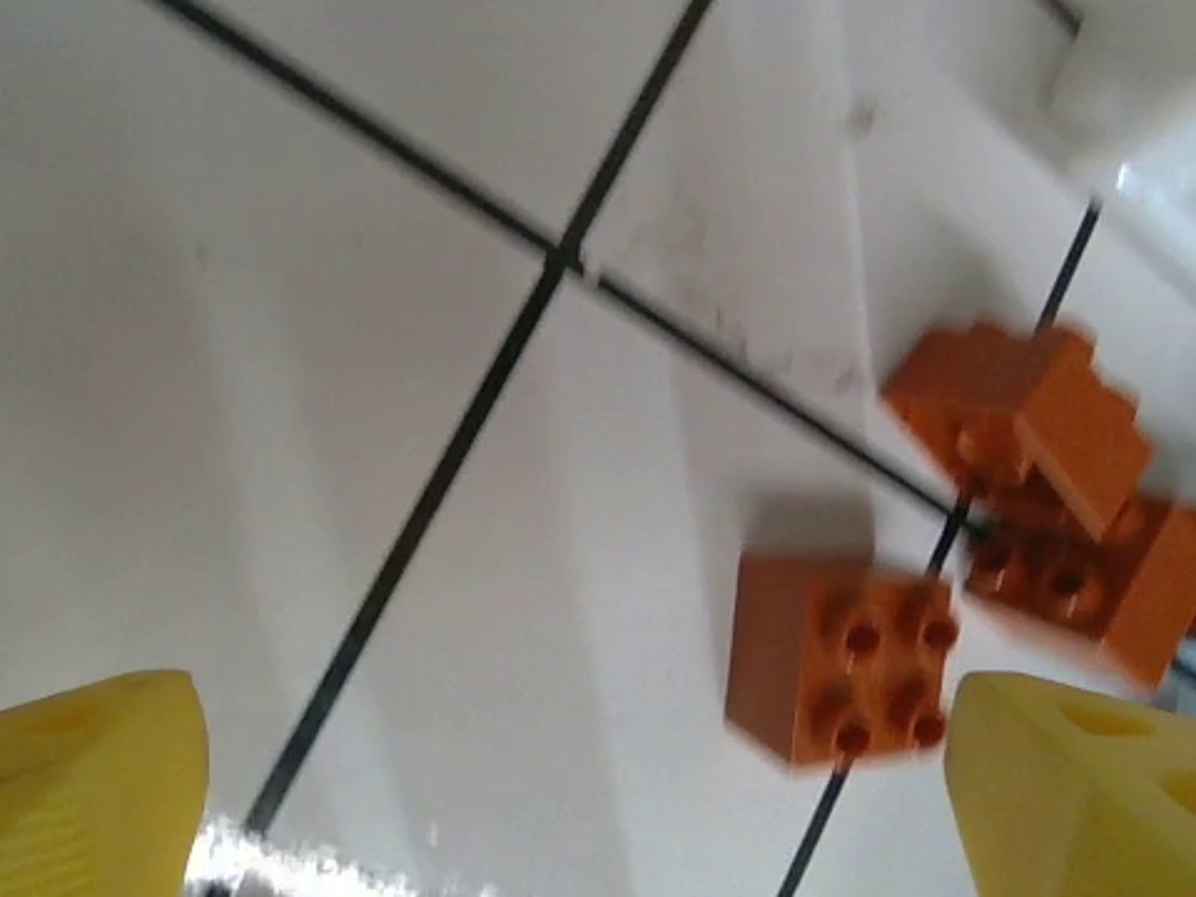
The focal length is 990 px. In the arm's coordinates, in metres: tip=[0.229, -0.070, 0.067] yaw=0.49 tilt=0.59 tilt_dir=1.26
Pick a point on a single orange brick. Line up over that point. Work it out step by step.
Single orange brick: pixel (843, 656)
Spot straight below the gripper: (395, 559)
Gap right in the picture ≈ 0.066 m
Gap up in the picture ≈ -0.018 m
Picture right, in the arm's axes = (cos(yaw), sin(yaw)) = (cos(0.49), sin(0.49)) = (0.882, 0.471)
Picture up, in the arm's axes = (-sin(yaw), cos(yaw)) = (-0.471, 0.882)
Move = gap right × picture right + gap up × picture up = 0.066 × (0.882, 0.471) + (-0.018) × (-0.471, 0.882) = (0.067, 0.015) m
New position = tip + move = (0.229, -0.070) + (0.067, 0.015) = (0.296, -0.055) m
Distance to move = √(0.067² + 0.015²) = 0.069 m
Lined up to begin with (within 0.02 m)? 0.069 ≥ 0.02, so no
